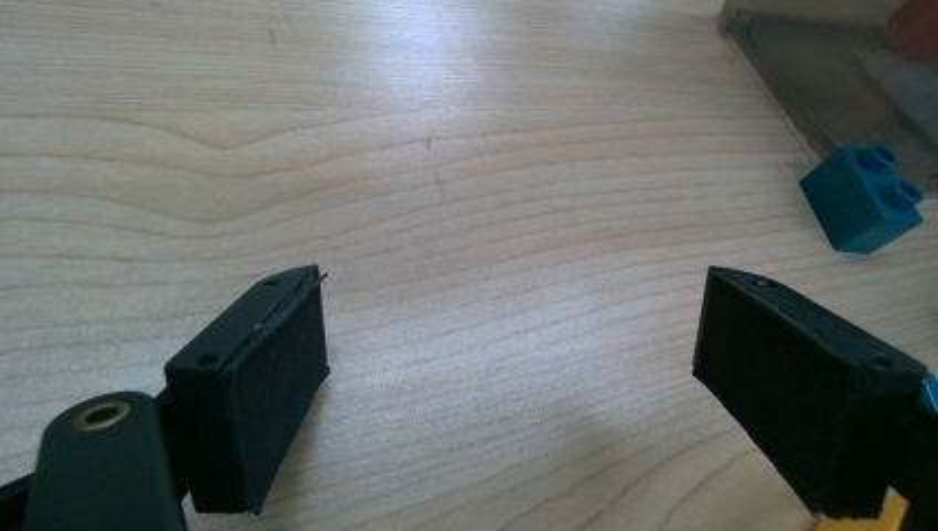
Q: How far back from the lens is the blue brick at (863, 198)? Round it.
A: 0.15 metres.
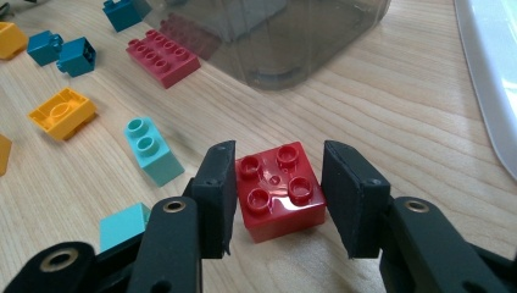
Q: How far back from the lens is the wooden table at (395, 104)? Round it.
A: 0.14 metres.
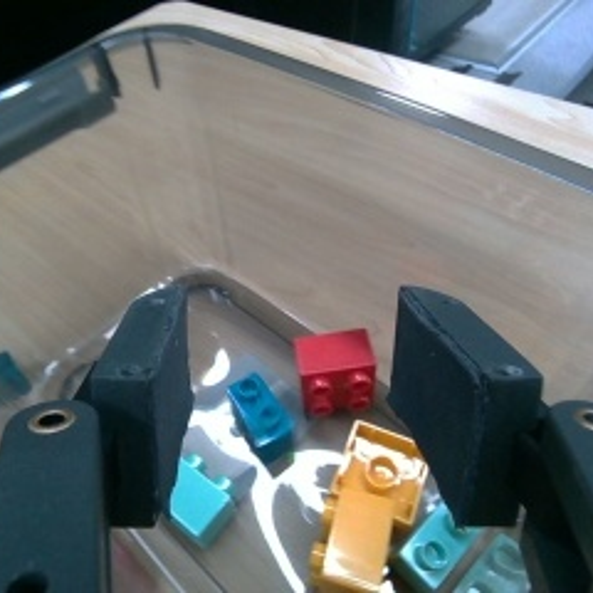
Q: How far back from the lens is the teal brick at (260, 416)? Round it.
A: 0.22 metres.
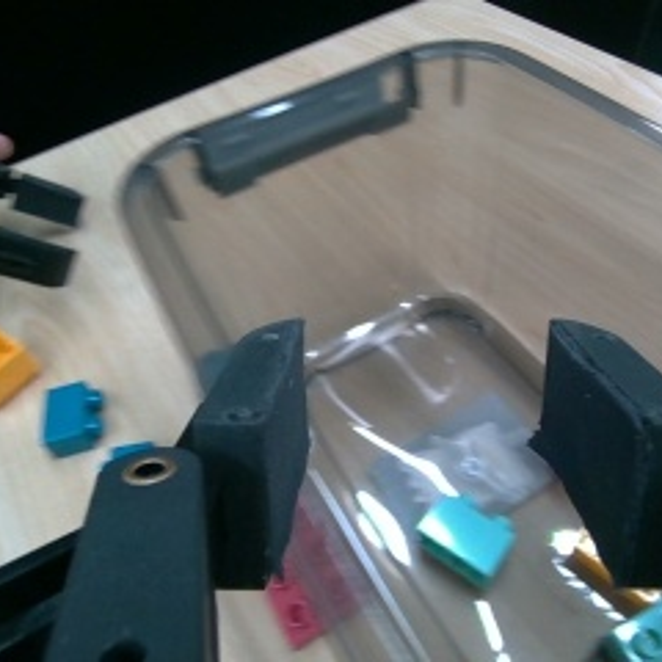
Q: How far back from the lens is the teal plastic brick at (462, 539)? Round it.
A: 0.23 metres.
